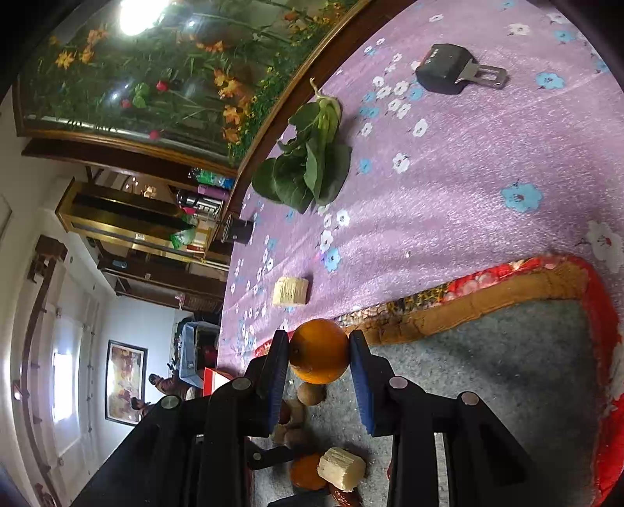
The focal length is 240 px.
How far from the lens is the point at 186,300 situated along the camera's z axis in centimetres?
428.5

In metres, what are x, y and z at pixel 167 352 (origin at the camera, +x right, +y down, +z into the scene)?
(-3.251, 1.647, 4.426)

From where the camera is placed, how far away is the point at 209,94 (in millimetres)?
920

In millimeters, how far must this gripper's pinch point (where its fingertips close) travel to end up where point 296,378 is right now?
127

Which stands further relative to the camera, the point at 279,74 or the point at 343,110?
the point at 279,74

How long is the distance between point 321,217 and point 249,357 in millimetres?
265

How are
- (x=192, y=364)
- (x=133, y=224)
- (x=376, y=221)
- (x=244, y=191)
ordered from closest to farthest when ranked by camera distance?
(x=376, y=221), (x=244, y=191), (x=133, y=224), (x=192, y=364)

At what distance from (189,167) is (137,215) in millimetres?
961

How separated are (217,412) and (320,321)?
2.78 inches

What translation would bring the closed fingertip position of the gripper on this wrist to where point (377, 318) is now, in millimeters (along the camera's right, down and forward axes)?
(42, -9, 28)

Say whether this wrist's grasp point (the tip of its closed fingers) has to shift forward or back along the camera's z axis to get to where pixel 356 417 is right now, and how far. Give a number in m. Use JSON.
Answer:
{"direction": "forward", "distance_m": 0.028}

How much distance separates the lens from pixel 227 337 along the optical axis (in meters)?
0.55

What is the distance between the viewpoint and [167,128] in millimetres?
1074

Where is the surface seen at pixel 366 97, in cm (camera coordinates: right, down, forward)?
(7.0, -24.0, 24.9)

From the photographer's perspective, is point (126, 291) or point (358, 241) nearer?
point (358, 241)

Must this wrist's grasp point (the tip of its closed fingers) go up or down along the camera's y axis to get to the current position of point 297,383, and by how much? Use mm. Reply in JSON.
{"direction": "down", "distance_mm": 74}

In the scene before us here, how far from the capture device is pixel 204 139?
4.002ft

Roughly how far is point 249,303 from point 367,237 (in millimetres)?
317

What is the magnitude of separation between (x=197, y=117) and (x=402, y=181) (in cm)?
144.2

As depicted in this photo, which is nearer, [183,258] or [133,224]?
[133,224]

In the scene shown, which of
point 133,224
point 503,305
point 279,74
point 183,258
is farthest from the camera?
point 183,258

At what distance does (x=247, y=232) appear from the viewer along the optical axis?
1.839ft

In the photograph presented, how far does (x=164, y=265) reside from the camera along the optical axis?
141.50 inches

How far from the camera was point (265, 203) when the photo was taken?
0.53 meters

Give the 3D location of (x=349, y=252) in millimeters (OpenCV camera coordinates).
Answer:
(32, -23, 217)

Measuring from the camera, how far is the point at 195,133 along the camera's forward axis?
1.17 metres
